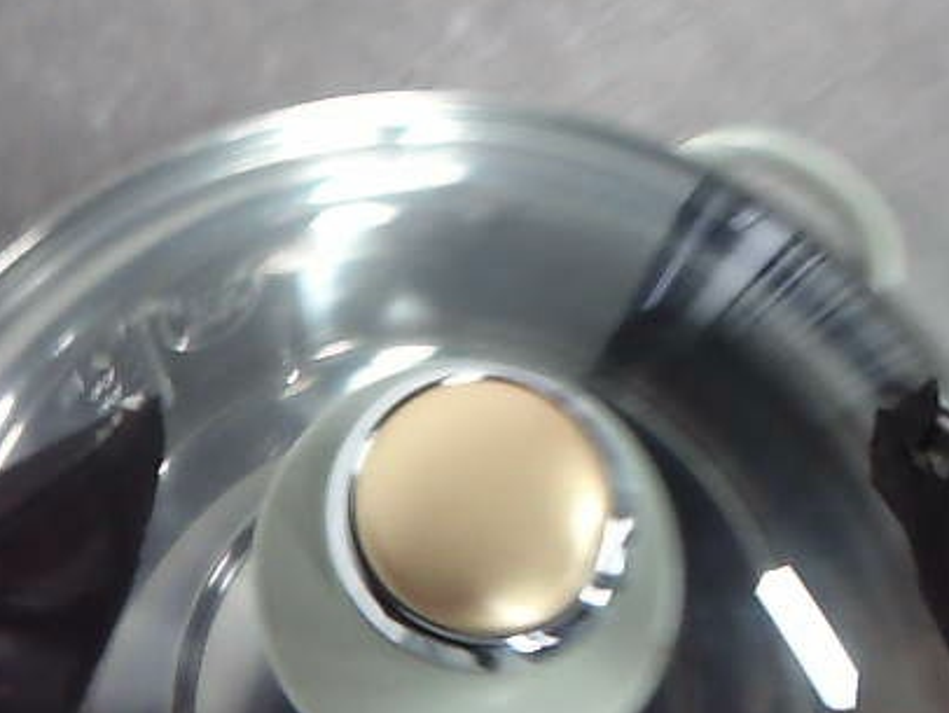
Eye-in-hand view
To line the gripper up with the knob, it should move 0.7cm to the left and 2.7cm down.
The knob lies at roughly 16.0cm from the camera.
